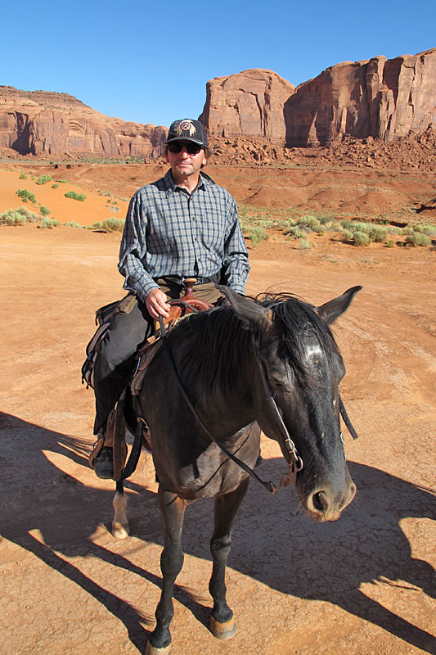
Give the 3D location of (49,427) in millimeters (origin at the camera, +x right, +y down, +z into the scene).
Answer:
(-2013, 1197, 5438)

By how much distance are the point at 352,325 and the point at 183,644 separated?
792 centimetres

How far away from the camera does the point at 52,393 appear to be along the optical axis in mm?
6371

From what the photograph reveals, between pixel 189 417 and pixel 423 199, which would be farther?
pixel 423 199

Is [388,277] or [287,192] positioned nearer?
[388,277]

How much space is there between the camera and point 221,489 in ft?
8.36

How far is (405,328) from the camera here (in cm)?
955

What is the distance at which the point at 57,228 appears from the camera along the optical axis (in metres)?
22.9

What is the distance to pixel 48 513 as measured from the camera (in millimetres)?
3895

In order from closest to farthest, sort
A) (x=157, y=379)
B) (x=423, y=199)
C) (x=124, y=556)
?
1. (x=157, y=379)
2. (x=124, y=556)
3. (x=423, y=199)

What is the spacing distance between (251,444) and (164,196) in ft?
5.75

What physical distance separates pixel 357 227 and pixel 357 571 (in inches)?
973

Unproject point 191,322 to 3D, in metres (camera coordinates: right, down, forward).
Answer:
(-0.15, -0.03, 2.63)

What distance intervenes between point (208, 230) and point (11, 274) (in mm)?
11447

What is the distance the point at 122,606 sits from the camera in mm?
3000

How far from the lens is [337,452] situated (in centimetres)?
172

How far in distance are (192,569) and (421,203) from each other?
5770 centimetres

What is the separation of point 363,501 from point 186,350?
2664 mm

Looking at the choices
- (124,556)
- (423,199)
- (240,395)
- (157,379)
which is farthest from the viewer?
(423,199)

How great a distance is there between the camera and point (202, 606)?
3025 millimetres

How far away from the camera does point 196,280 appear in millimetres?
3215

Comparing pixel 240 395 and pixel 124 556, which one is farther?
pixel 124 556

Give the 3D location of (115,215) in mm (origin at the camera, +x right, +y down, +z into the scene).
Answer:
(-6985, -7628, 31094)
